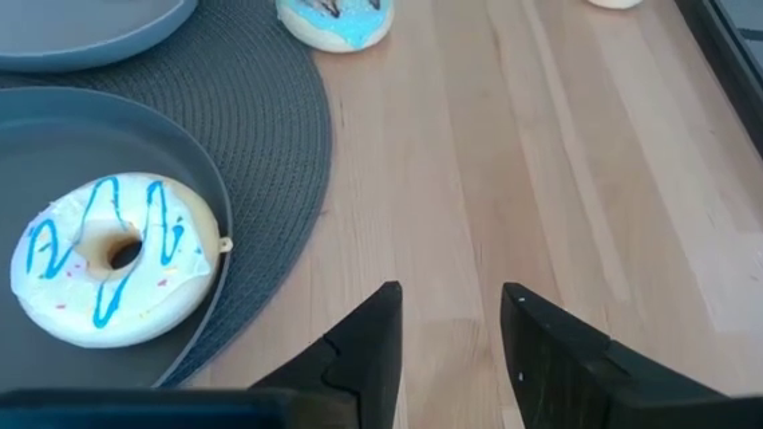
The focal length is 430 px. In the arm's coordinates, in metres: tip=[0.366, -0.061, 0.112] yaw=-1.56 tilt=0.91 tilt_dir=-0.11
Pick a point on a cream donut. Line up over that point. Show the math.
Cream donut: pixel (105, 307)
Where the gripper would land: (392, 403)
Offset right in the image ≈ -0.123 m
Offset up in the image ≈ 0.025 m
Image right, in the arm's axes = (cos(yaw), sin(yaw)) = (cos(-1.56), sin(-1.56)) = (0.011, -1.000)
Image up, in the arm's axes = (-sin(yaw), cos(yaw)) = (1.000, 0.011)
Move = offset right × image right + offset up × image up = -0.123 × (0.011, -1.000) + 0.025 × (1.000, 0.011) = (0.024, 0.123) m
New position = tip + move = (0.366, -0.061) + (0.024, 0.123) = (0.390, 0.062) m
Distance to move = √(0.024² + 0.123²) = 0.125 m
Lined up before moving (within 0.02 m)? 0.125 ≥ 0.02, so no
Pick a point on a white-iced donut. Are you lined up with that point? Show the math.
White-iced donut: pixel (340, 26)
Where the gripper would land: (392, 403)
Offset right in the image ≈ -0.046 m
Offset up in the image ≈ 0.233 m
Image right, in the arm's axes = (cos(yaw), sin(yaw)) = (cos(-1.56), sin(-1.56)) = (0.011, -1.000)
Image up, in the arm's axes = (-sin(yaw), cos(yaw)) = (1.000, 0.011)
Move = offset right × image right + offset up × image up = -0.046 × (0.011, -1.000) + 0.233 × (1.000, 0.011) = (0.232, 0.049) m
New position = tip + move = (0.366, -0.061) + (0.232, 0.049) = (0.598, -0.012) m
Distance to move = √(0.232² + 0.049²) = 0.237 m
Lined up (within 0.02 m)? 0.237 ≥ 0.02, so no
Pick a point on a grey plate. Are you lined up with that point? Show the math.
Grey plate: pixel (63, 136)
Where the gripper would land: (392, 403)
Offset right in the image ≈ -0.192 m
Offset up in the image ≈ 0.133 m
Image right, in the arm's axes = (cos(yaw), sin(yaw)) = (cos(-1.56), sin(-1.56)) = (0.011, -1.000)
Image up, in the arm's axes = (-sin(yaw), cos(yaw)) = (1.000, 0.011)
Move = offset right × image right + offset up × image up = -0.192 × (0.011, -1.000) + 0.133 × (1.000, 0.011) = (0.131, 0.193) m
New position = tip + move = (0.366, -0.061) + (0.131, 0.193) = (0.497, 0.132) m
Distance to move = √(0.131² + 0.193²) = 0.233 m
Lined up (within 0.02 m)? 0.233 ≥ 0.02, so no
